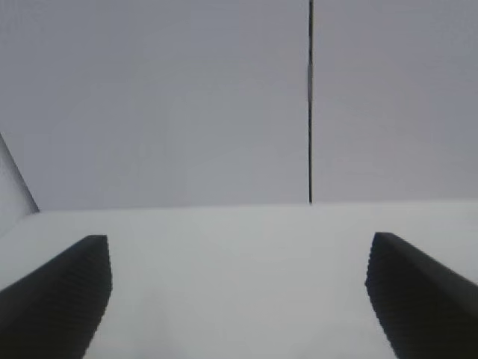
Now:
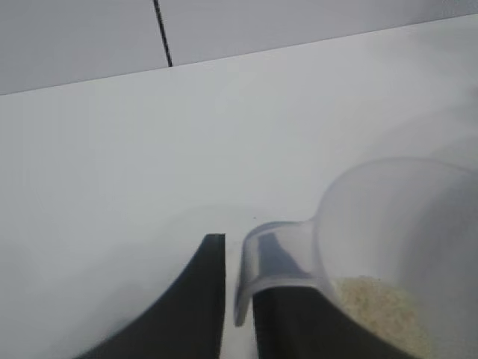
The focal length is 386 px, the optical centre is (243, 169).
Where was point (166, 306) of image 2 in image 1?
on the gripper
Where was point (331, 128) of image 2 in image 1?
[434, 246]
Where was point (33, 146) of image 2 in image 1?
[225, 227]
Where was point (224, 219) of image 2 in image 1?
[354, 299]
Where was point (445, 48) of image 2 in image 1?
out of view
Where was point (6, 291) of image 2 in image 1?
[220, 318]
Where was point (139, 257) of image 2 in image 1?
[299, 313]
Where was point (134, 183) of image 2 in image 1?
[293, 263]
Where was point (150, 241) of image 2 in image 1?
[305, 304]
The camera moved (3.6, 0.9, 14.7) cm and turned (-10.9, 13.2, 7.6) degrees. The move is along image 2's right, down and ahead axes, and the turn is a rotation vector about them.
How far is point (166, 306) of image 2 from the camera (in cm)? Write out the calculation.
In image 1: it moves with the camera, so can't triangulate
Estimated depth ≈ 7.9 cm
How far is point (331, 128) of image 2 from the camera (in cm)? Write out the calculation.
In image 1: (434, 246)
Lens distortion: small
With the camera's turn undone = (434, 246) rotated by (10.9, -13.2, -7.6) degrees = (334, 151)
Shift in y = 151 - 128 = 23 px
Pixels from centre = 151 - 169 = -18 px
Depth = (focal length * move down - pixels from centre * move ahead) / shift = (386 * 0.9 - (-18) * 14.7) / 23 = (347.4 - (-264.6)) / 23 = 612 / 23 = 26.6 cm
